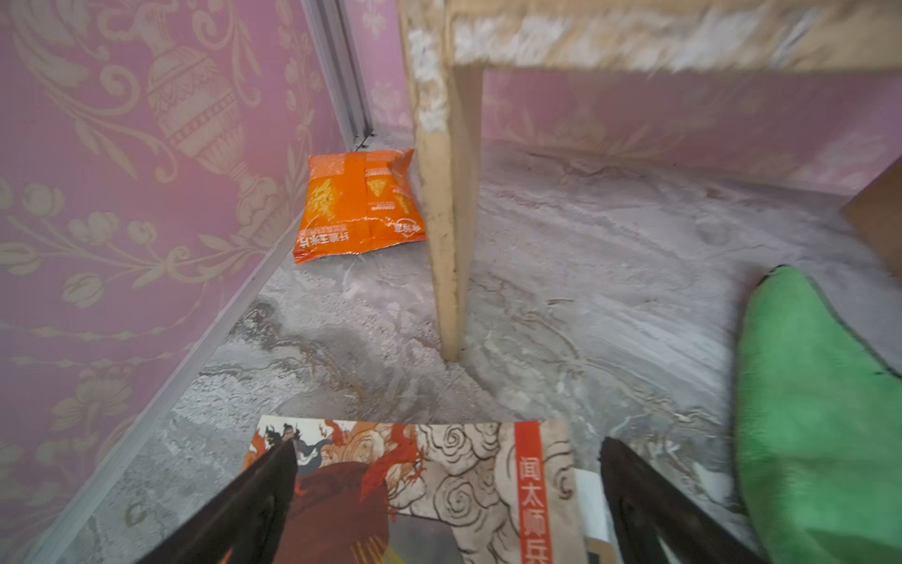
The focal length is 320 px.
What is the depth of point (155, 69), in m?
0.24
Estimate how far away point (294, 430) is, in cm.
17.9
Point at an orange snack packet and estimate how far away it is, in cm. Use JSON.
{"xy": [356, 205], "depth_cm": 30.6}
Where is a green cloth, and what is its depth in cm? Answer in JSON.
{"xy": [820, 415], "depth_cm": 20.9}
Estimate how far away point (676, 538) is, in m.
0.07
